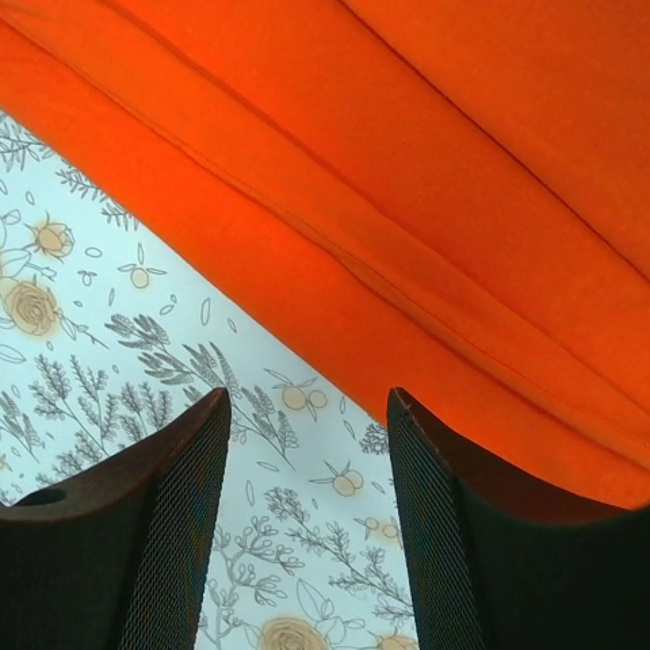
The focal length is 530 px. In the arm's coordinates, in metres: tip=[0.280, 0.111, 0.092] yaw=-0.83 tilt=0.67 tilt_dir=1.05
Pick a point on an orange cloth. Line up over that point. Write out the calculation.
Orange cloth: pixel (475, 202)
Going straight down, the gripper lands at: (353, 333)
Offset right in the picture ≈ 0.046 m
Offset up in the picture ≈ 0.054 m
Picture right, in the arm's axes = (cos(yaw), sin(yaw)) = (cos(-0.83), sin(-0.83)) = (0.675, -0.738)
Picture up, in the arm's axes = (-sin(yaw), cos(yaw)) = (0.738, 0.675)
Move = offset right × picture right + offset up × picture up = 0.046 × (0.675, -0.738) + 0.054 × (0.738, 0.675) = (0.071, 0.003) m
Target = tip + move = (0.280, 0.111) + (0.071, 0.003) = (0.351, 0.114) m
Distance to move = √(0.071² + 0.003²) = 0.071 m
Lined up before the move (within 0.02 m)? 0.071 ≥ 0.02, so no
